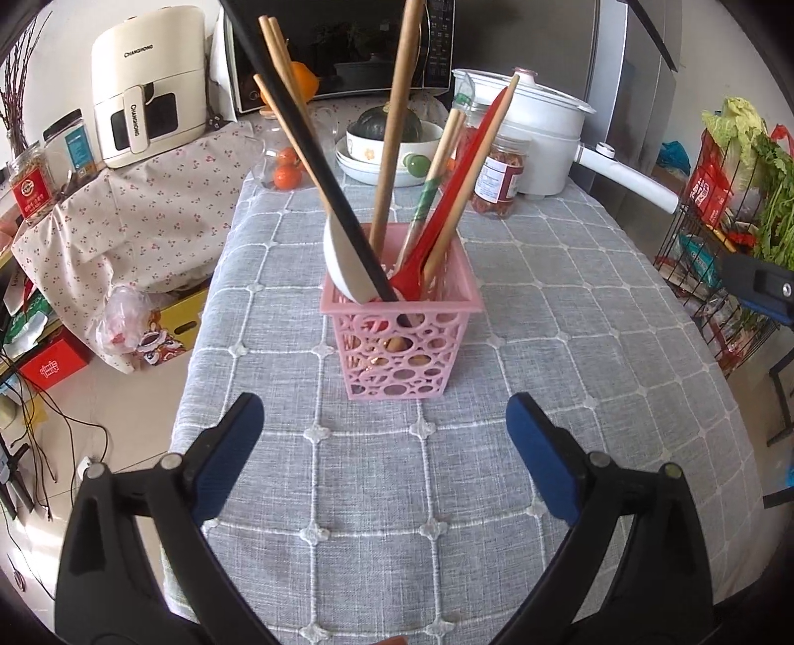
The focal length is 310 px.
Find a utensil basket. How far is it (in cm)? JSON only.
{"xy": [387, 359], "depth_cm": 17.9}
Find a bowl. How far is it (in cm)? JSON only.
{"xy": [362, 149], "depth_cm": 37.9}
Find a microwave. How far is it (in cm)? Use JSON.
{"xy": [357, 61], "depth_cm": 41.7}
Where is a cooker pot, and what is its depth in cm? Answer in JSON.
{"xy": [544, 117], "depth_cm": 30.8}
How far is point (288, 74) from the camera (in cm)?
10.3
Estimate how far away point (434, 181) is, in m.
0.157
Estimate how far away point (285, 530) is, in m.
0.144
